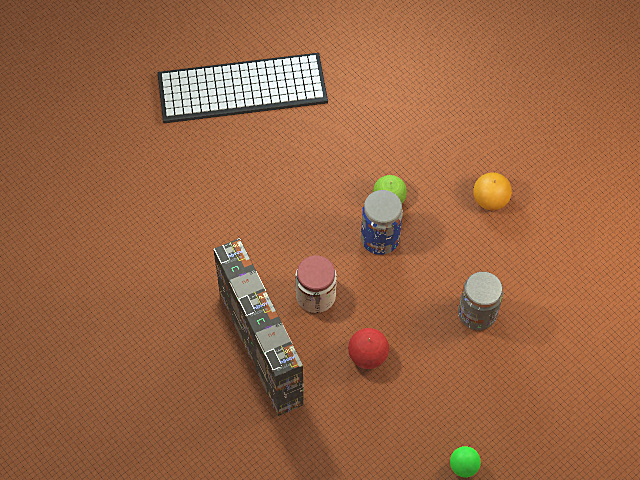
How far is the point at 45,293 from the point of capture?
2622mm

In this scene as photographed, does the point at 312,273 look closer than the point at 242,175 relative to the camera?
Yes

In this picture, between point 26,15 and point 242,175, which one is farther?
point 26,15

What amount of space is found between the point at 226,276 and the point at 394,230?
0.369 m

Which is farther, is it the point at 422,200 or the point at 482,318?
the point at 422,200

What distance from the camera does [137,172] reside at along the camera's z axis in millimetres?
2758

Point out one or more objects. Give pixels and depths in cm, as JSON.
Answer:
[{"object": "keyboard", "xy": [241, 87], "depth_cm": 284.2}, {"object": "box", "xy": [259, 327], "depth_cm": 237.3}]

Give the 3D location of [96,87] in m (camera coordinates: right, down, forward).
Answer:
(-0.488, -0.333, 2.860)

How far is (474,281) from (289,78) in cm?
66.0

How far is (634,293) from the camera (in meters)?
2.630

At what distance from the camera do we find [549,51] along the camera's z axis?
2914mm

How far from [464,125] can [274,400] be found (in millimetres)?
765

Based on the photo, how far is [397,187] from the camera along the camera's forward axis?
2672mm

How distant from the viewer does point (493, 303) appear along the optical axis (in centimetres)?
249.3

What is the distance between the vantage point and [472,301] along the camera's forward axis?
2.496m

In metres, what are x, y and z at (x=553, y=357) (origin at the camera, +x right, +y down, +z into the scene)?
(0.457, 0.230, 2.562)

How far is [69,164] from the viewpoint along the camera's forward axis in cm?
276.6

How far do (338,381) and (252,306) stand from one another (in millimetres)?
263
